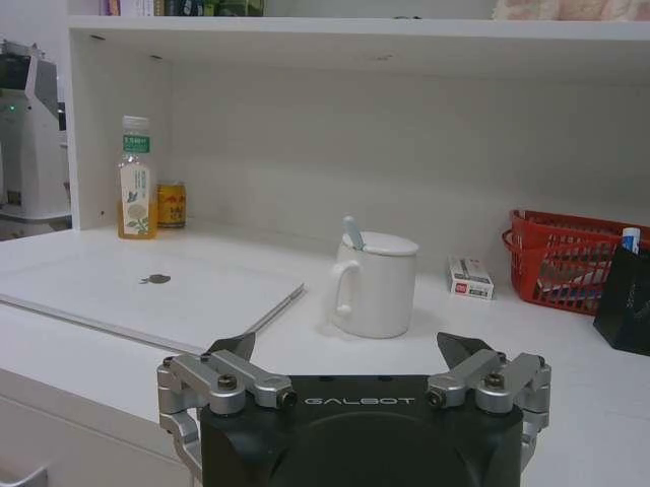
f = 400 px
(1) Report the point-to-point distance between point (99, 93) and point (400, 55). (in cm) Digits only.
Solution: 51.8
(2) Is point (203, 78) less than 100 centimetres away from where the picture was taken? True or false?
Solution: true
(3) Report the depth value at point (563, 261). (in cm) Digits only.
Solution: 53.2
(4) Distance of point (99, 93) from the lens, in cm? Digits only.
Solution: 69.2
(5) From this vantage point, how far off is point (116, 400), in cm? Digits only.
Solution: 27.9
(6) Tell me if point (176, 317) is beyond 20 centimetres from the camera. True or false?
Solution: true
(7) Next, the distance between point (116, 400) and point (176, 317). (in cm) Digits only.
Solution: 11.7
